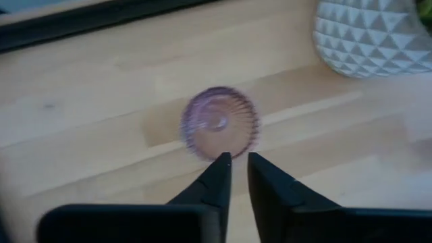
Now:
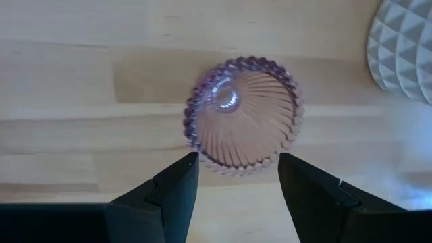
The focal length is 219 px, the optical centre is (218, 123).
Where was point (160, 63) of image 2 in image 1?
[170, 112]
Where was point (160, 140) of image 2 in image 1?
[184, 167]
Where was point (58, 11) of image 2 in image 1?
[103, 101]
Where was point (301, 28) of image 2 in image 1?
[259, 56]
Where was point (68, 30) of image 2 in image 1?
[110, 110]
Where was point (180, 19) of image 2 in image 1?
[174, 80]
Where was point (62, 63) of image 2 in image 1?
[110, 131]
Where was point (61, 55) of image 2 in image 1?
[108, 126]
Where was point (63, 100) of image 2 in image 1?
[115, 155]
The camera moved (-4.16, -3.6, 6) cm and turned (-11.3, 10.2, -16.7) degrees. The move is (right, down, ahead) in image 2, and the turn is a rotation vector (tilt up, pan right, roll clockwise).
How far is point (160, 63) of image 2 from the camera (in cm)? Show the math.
Match in image 1: (170, 112)
Lens distortion: small
Without the rotation = (170, 112) rotated by (11.3, -10.2, 16.7) degrees = (137, 45)
Parallax in x = 137 - 160 = -23 px
Pixels from centre = 137 - 218 = -81 px
Depth = (focal length * move right - pixels from centre * move ahead) / parallax = (219 * (-4.16) - (-81) * 6) / (-23) = (-911.04 - (-486)) / (-23) = -425.04 / (-23) = 18.5 cm
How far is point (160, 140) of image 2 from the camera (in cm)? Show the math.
Match in image 1: (184, 167)
Lens distortion: small
Without the rotation = (184, 167) rotated by (11.3, -10.2, 16.7) degrees = (138, 107)
Parallax in y = 107 - 140 = -33 px
Pixels from centre = 107 - 123 = -16 px
Depth = (focal length * move down - pixels from centre * move ahead) / parallax = (219 * (-3.6) - (-16) * 6) / (-33) = (-788.4 - (-96)) / (-33) = -692.4 / (-33) = 21.0 cm
